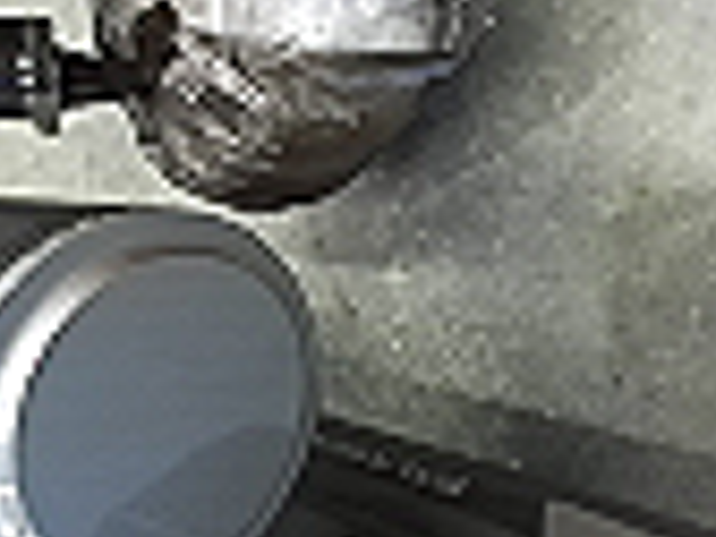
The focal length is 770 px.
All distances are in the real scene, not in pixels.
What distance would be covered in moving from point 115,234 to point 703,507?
38.8cm

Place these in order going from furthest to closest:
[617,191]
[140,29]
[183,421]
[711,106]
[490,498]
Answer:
[140,29] > [617,191] > [711,106] > [490,498] > [183,421]

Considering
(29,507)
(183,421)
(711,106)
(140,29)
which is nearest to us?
(29,507)

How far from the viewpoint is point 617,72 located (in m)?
0.47

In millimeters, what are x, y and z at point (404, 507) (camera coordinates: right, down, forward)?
(24, 115, 379)

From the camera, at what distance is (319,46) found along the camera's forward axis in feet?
1.50

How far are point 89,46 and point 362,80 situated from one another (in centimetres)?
59.4

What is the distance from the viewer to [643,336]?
480 millimetres

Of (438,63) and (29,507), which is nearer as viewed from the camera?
(29,507)

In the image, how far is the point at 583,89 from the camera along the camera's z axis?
489 mm

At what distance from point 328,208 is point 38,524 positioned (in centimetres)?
44.5

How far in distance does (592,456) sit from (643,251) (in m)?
0.15

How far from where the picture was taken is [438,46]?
457 mm

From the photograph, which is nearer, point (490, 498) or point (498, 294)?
point (490, 498)

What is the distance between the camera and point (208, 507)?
1.054 feet

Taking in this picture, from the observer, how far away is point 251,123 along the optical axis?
49.2cm

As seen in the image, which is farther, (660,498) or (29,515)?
(660,498)

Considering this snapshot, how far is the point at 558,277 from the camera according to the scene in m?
0.52

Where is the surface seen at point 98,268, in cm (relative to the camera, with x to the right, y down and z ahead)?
(-8.3, -0.1, 27.2)

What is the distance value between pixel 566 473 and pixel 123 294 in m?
0.37

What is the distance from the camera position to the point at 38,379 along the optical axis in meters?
0.26

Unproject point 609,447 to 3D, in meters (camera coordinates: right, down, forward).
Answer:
(0.171, 0.123, 0.510)

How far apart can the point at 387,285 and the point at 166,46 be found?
249mm
